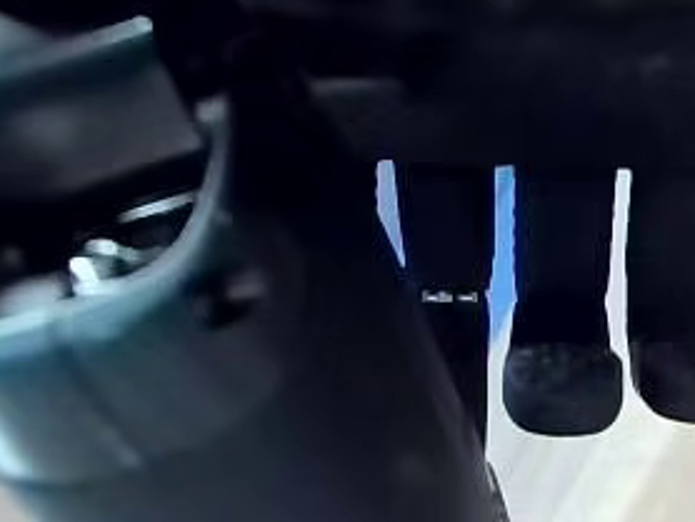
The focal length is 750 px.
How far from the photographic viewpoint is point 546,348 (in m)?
0.123

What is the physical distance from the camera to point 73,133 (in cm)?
5.5

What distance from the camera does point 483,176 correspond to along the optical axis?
12.5 cm

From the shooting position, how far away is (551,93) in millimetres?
68

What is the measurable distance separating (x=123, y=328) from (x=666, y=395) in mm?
98

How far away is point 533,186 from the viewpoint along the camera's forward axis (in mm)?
122

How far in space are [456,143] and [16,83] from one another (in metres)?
0.040

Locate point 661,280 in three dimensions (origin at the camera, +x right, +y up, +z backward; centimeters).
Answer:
(5.2, -0.3, -12.0)

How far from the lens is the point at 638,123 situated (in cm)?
7.3

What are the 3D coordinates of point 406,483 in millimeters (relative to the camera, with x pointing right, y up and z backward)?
(5, -19, -65)

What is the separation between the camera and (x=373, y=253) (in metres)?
0.063

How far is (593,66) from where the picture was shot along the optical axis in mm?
63

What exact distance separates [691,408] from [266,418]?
3.56 inches

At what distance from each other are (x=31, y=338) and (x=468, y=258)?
0.089 m

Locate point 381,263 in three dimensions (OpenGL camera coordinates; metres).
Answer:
(0.003, 0.000, -0.064)

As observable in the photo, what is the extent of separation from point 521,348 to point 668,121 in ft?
0.198

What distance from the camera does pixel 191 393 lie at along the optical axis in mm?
55
